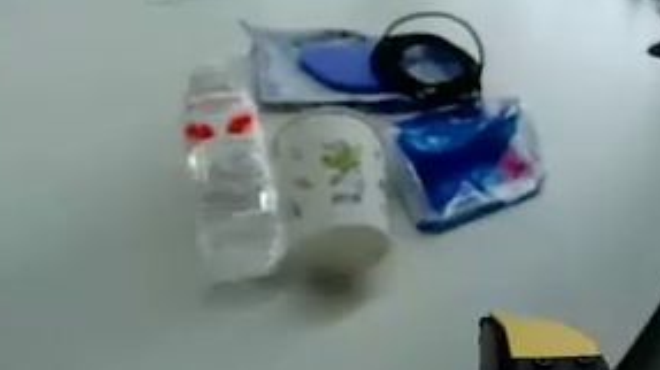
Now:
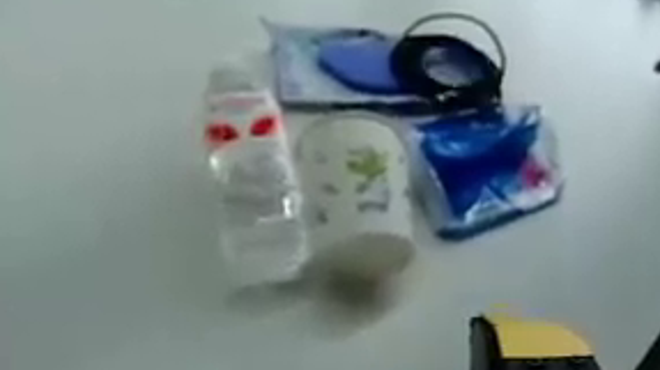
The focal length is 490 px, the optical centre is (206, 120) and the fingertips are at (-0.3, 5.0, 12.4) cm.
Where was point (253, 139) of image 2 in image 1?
[229, 136]
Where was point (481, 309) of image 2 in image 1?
[481, 307]
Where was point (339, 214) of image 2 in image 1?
[313, 207]
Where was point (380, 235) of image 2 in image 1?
[354, 227]
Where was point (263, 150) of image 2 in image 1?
[239, 148]
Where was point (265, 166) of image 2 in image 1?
[242, 163]
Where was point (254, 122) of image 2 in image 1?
[230, 121]
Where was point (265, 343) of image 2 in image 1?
[246, 339]
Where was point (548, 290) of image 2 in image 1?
[531, 281]
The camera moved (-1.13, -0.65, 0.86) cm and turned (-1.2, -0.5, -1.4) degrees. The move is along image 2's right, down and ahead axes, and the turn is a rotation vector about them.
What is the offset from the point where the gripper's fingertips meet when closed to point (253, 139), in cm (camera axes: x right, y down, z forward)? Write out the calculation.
Same point in image 1: (229, 136)
Lens distortion: small
With the camera's turn undone = (229, 136) rotated by (1.2, 0.5, 1.4) degrees = (233, 126)
Shift in x = 233 - 253 = -20 px
Pixels from centre = 233 - 206 = 27 px
Depth = (focal length · move right - pixels from centre · move ahead) / shift = (490 · (-1.13) - 27 · 0.86) / (-20) = (-553.7 - 23.22) / (-20) = -576.92 / (-20) = 28.8 cm
Right of the camera = (x - centre x) · depth / focal length = (253 - 206) · 28.8 / 490 = 2.8 cm
Down from the camera = (y - centre y) · depth / focal length = (139 - 120) · 28.8 / 490 = 1.1 cm
From the fingertips = (right, down, depth) - fingertips = (2.8, 1.1, 28.8) - (-0.3, 5.0, 12.4) = (3.1, -3.9, 16.4) cm
If I closed now, would that point be between the fingertips? no
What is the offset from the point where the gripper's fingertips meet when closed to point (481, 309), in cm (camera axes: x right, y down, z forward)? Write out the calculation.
Same point in image 1: (481, 307)
Lens distortion: too large to triangulate
Depth ≈ 24.3 cm
Right of the camera ≈ 16.4 cm
Down from the camera ≈ 11.2 cm
From the fingertips = (right, down, depth) - fingertips = (16.4, 11.2, 24.3) - (-0.3, 5.0, 12.4) = (16.7, 6.2, 11.9) cm
If I closed now, would that point be between the fingertips? no
